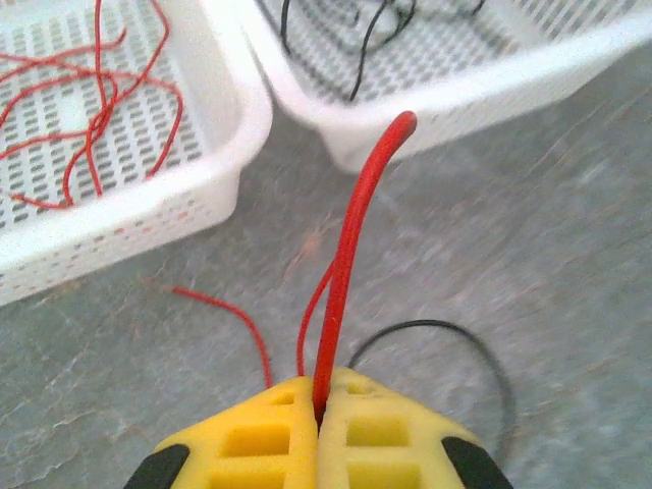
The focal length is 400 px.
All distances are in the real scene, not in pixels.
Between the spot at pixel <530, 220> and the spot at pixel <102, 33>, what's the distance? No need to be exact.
Approximately 15 inches
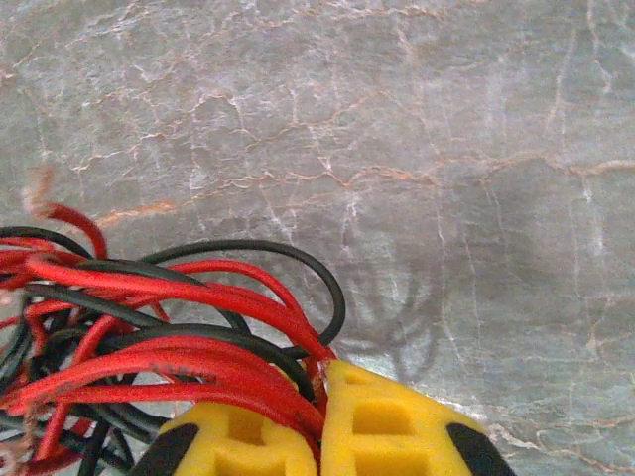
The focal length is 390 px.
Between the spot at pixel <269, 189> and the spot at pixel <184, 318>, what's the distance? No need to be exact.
Approximately 3 inches
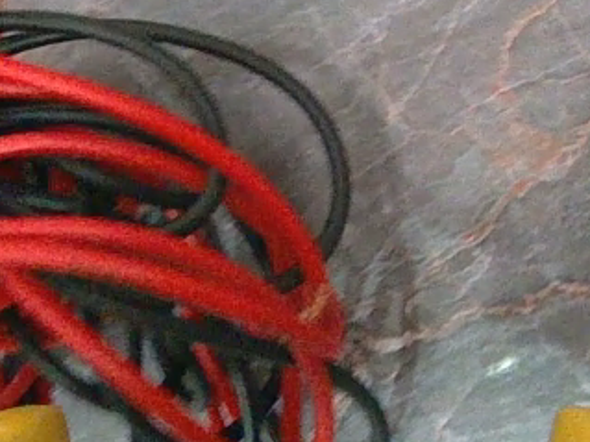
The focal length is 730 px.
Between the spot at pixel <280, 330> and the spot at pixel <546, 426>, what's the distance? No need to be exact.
Approximately 2 inches
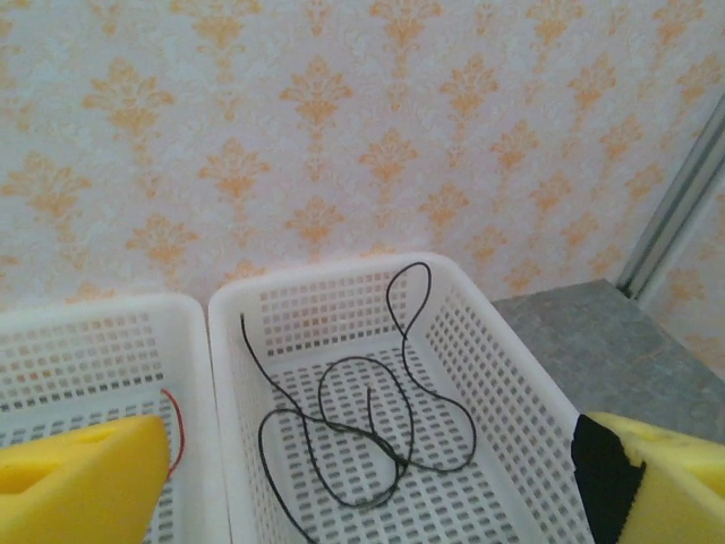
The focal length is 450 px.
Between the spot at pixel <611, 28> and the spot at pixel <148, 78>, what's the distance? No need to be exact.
Approximately 16 inches
